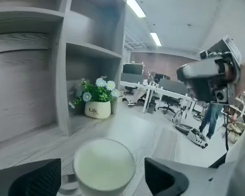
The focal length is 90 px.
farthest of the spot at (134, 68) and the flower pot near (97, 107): spot at (134, 68)
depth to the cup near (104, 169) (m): 0.078
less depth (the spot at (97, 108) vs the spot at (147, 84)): spot at (97, 108)
